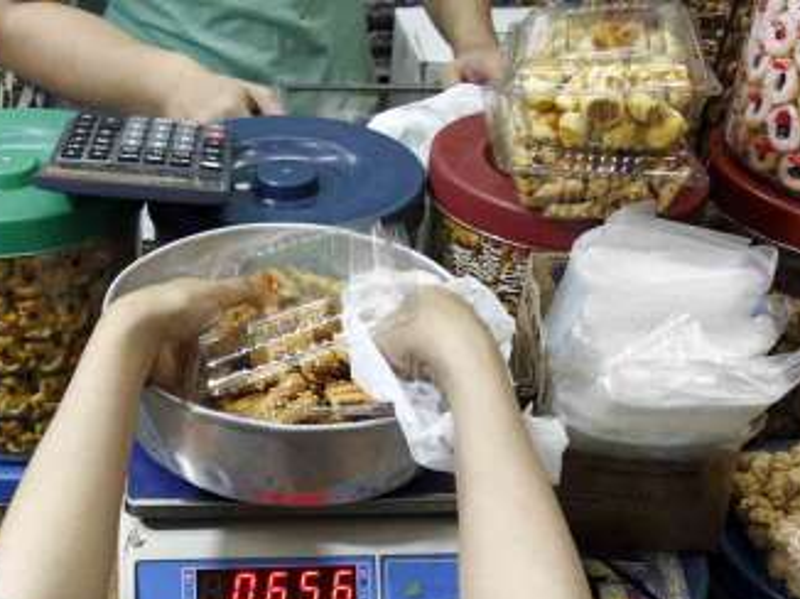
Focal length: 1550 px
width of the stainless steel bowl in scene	22 cm
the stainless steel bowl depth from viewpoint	98 cm
